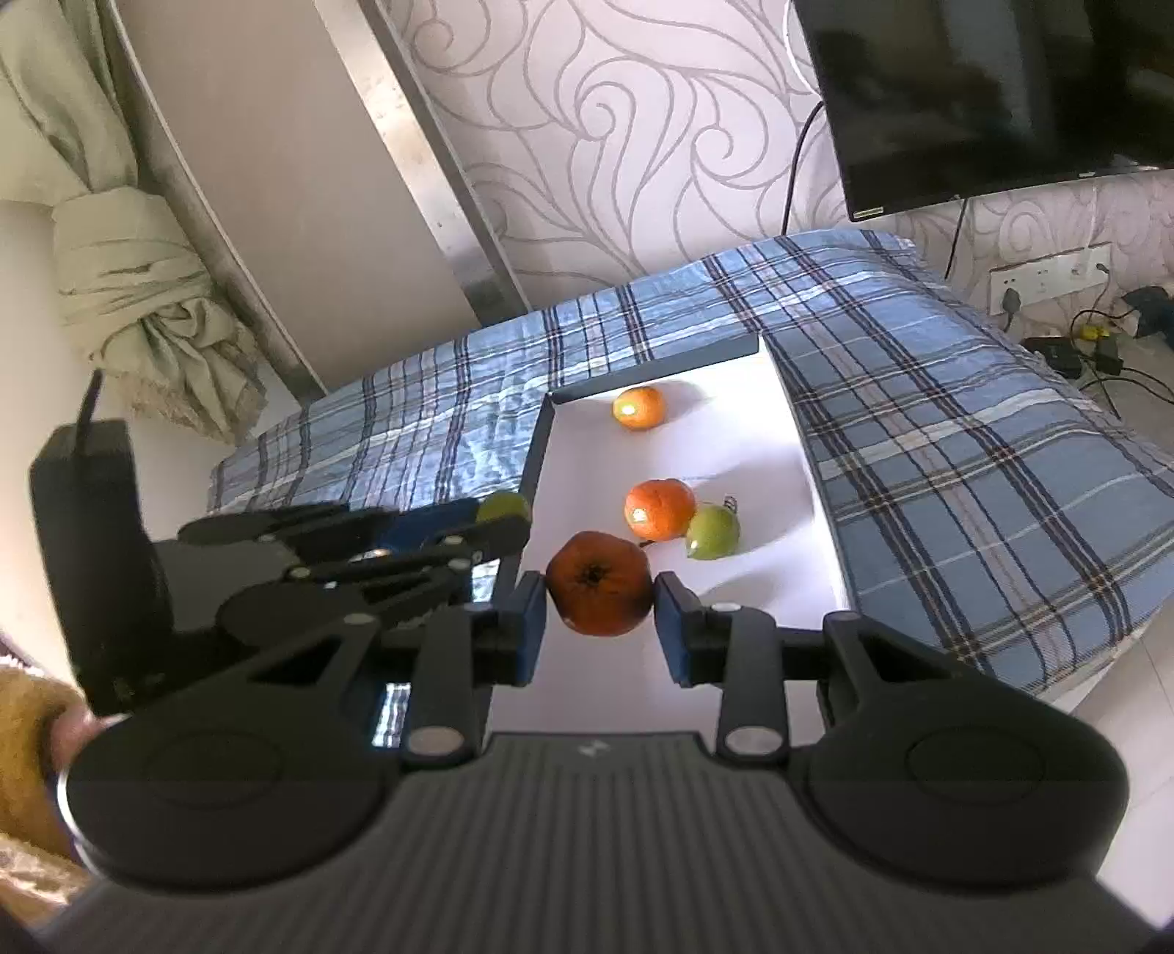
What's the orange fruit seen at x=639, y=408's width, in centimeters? 4.0 cm
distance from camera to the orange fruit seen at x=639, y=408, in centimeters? 39.0 cm
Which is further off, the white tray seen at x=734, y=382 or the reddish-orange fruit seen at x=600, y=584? The white tray
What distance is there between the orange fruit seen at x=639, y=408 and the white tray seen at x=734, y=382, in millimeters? 73 mm
